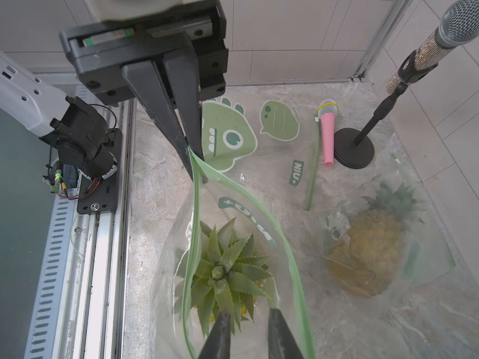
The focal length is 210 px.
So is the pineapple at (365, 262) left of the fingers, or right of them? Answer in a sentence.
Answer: To grasp the pineapple at (365, 262), the jaws have to slide right.
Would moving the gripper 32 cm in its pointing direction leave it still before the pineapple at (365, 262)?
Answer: no
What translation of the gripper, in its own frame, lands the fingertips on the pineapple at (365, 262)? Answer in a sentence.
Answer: In the gripper frame, the offset from the fingertips to the pineapple at (365, 262) is 18.6 cm right, 14.9 cm down and 19.9 cm forward.
